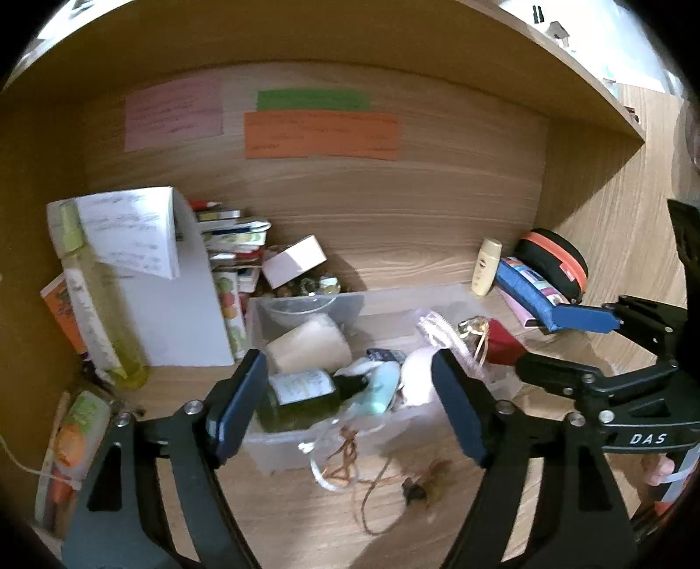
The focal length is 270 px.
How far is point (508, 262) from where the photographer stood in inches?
16.28

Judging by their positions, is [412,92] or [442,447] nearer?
[442,447]

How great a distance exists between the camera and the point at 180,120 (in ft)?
0.799

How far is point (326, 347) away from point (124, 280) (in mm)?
225

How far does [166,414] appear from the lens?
0.209 m

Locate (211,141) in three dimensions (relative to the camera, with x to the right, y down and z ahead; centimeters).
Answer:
(-17.4, -17.8, 27.2)

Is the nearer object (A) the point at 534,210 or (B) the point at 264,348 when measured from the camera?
(B) the point at 264,348

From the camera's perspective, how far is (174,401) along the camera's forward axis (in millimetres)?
226

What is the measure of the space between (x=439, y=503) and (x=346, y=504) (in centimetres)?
7.8

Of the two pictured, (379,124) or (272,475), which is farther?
(379,124)

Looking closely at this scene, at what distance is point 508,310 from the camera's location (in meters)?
0.406

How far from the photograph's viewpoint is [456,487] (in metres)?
0.170

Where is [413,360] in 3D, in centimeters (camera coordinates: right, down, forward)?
(5.3, 6.4, 21.4)

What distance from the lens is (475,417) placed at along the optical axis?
0.070 m

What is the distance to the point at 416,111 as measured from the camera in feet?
1.015

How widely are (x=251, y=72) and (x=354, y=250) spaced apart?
0.292 meters

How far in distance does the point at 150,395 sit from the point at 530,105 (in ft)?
2.236
